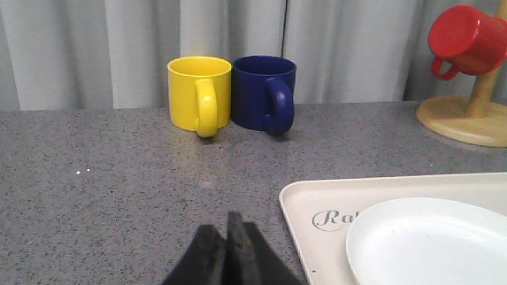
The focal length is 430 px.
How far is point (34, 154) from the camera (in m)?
0.54
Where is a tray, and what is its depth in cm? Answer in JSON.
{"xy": [321, 209], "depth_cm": 44.2}
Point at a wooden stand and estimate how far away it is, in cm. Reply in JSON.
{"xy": [474, 119], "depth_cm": 61.2}
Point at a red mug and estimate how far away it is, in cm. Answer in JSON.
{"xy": [466, 38], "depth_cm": 50.7}
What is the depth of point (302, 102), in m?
0.69
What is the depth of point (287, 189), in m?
0.46
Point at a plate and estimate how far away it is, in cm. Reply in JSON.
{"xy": [427, 258], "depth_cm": 38.0}
